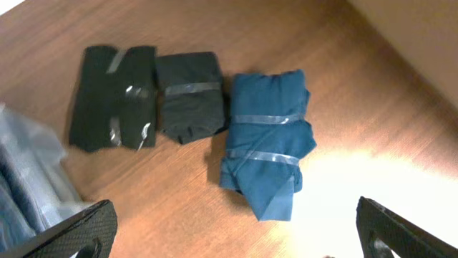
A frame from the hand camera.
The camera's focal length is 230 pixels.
Query: Planning a pinch grasp: is the garment at (270,135) narrower than the 0.3 meters finger gap?
Result: yes
Query: What's the real length of the garment at (270,135), longest dimension?
Result: about 0.221 meters
Query: Estimate depth: the garment at (270,135).
Result: about 0.357 meters
